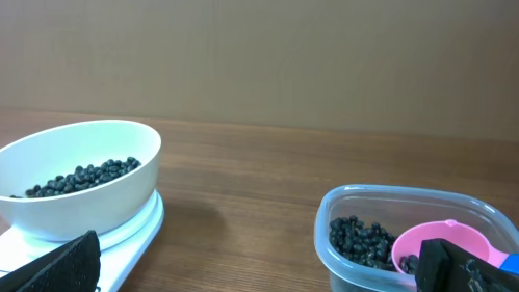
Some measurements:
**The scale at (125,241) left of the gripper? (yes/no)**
yes

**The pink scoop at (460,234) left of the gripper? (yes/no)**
no

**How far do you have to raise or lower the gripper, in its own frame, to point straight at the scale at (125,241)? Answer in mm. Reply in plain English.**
In the gripper frame, the vertical correction needed to align with the scale at (125,241) is 167mm down.

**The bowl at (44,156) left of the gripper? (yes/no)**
yes

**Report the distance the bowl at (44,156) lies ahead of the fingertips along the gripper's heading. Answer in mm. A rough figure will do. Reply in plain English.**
Looking down the gripper's axis, the fingertips are behind the bowl at (44,156) by 263mm.

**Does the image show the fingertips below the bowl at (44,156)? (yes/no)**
Yes.

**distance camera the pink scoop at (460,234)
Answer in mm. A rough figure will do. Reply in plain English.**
The pink scoop at (460,234) appears at a camera distance of 276mm.

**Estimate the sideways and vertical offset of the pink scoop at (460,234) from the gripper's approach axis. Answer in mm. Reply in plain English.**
Aligning the claw with the pink scoop at (460,234) in the gripper frame takes 161mm right and 122mm down.

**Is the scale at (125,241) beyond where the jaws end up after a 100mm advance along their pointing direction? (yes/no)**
yes

